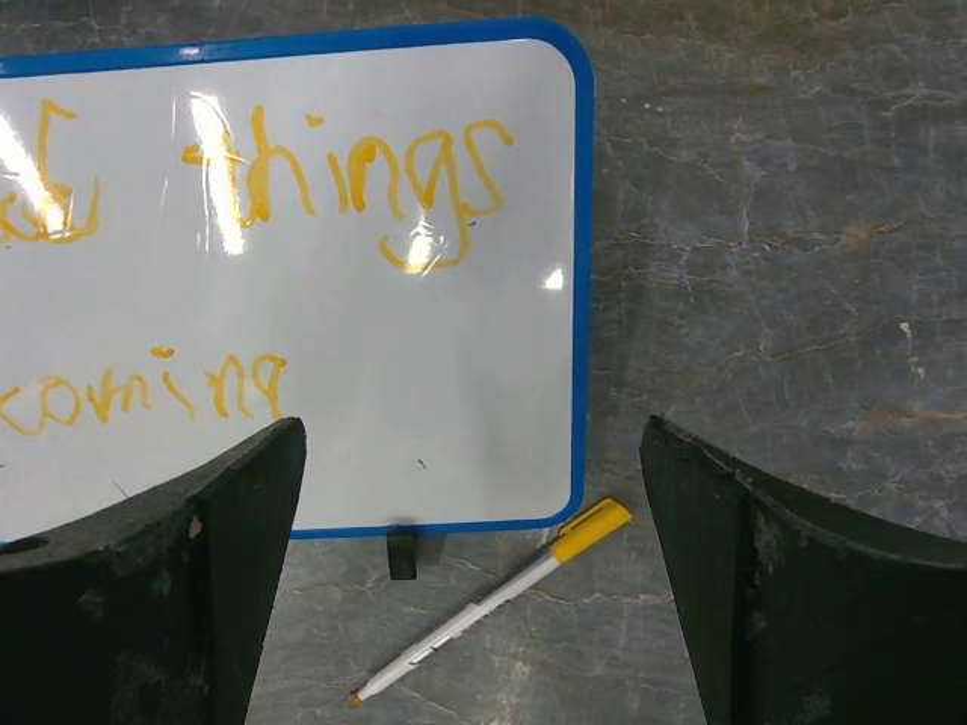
My fingers vs the board seen at x=330, y=230: how far apart, left to right? left 0.050 m
Looking at this frame, how far are the fingertips from the yellow-bodied marker seen at x=606, y=517? 0.173 m
Given the gripper's current pointing direction, how far ahead of the fingertips is the board seen at x=330, y=230? 0.089 m
